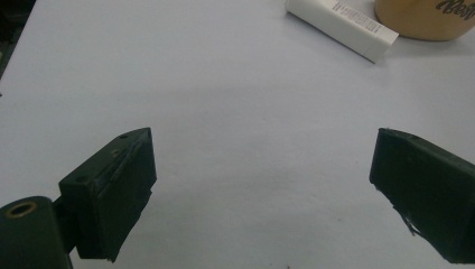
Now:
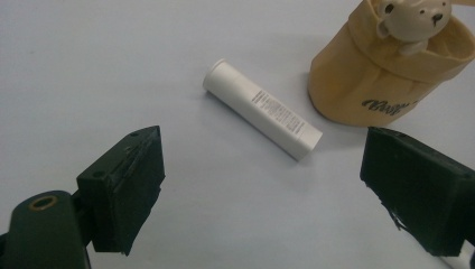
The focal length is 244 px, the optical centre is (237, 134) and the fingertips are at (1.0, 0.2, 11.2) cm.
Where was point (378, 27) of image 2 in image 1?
out of view
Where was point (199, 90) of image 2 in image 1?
[279, 12]
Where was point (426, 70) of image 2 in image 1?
out of view
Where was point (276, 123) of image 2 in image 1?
[355, 25]
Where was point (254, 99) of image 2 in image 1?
[334, 7]
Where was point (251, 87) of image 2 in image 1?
[329, 1]
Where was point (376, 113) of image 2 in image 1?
[450, 18]
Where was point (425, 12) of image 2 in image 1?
out of view
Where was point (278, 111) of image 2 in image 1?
[356, 17]
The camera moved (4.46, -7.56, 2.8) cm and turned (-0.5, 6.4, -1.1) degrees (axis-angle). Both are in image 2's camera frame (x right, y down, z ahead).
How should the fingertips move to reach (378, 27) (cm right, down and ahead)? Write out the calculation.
In image 1: out of view, so can't triangulate
Depth ≈ 13.9 cm
Right of the camera = (x - centre x) * depth / focal length = (378 - 237) * 13.9 / 244 = 8.0 cm
Down from the camera = (y - centre y) * depth / focal length = (27 - 134) * 13.9 / 244 = -6.1 cm
Offset = (right, down, depth) - fingertips = (8.0, -6.1, 13.9) - (1.0, 0.2, 11.2) = (7.0, -6.3, 2.7) cm
If I closed now, would that point be between the fingertips? no
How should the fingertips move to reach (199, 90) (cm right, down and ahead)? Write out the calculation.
In image 1: (279, 12)
Lens distortion: small
Corrected for the turn = (279, 12) rotated by (0.5, -6.4, 1.1) degrees = (254, 12)
Parallax in y = 12 - 90 = -78 px
Pixels from centre = 12 - 134 = -122 px
Depth = (focal length * move down - pixels from centre * move ahead) / parallax = (244 * (-7.56) - (-122) * 2.8) / (-78) = (-1844.64 - (-341.6)) / (-78) = -1503.04 / (-78) = 19.3 cm
Right of the camera = (x - centre x) * depth / focal length = (199 - 237) * 19.3 / 244 = -3.0 cm
Down from the camera = (y - centre y) * depth / focal length = (90 - 134) * 19.3 / 244 = -3.5 cm
Offset = (right, down, depth) - fingertips = (-3.0, -3.5, 19.3) - (1.0, 0.2, 11.2) = (-4.0, -3.7, 8.1) cm
If I closed now, would that point be between the fingertips? no
